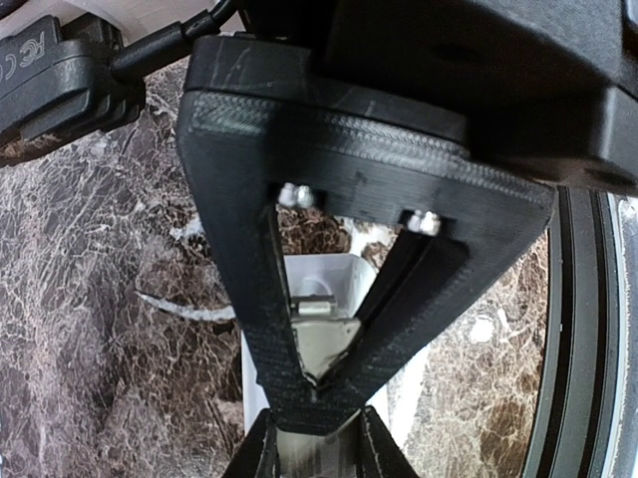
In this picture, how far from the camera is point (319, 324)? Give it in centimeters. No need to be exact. 8
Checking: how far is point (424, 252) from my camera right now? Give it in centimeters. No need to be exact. 7
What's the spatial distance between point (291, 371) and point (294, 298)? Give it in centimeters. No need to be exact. 2
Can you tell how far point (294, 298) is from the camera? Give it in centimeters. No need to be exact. 8
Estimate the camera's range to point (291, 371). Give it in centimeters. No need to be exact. 7
